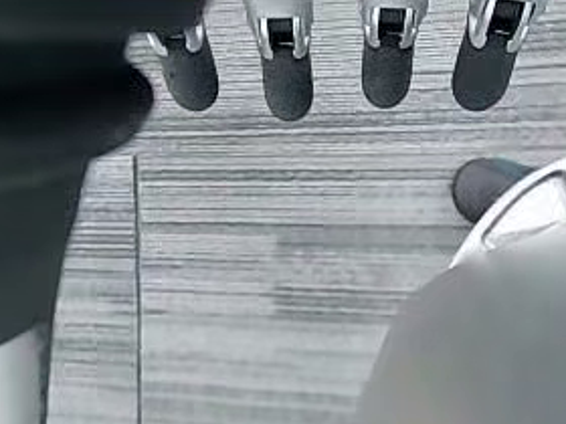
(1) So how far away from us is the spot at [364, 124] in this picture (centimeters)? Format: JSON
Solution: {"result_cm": 61.4}
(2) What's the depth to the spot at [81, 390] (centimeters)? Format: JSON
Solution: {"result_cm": 69.5}
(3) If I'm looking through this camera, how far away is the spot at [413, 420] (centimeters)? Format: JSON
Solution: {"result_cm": 15.9}
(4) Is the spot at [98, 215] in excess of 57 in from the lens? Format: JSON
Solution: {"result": false}
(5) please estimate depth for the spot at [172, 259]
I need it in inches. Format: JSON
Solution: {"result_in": 26.2}
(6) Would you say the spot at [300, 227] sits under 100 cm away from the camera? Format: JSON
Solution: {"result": true}
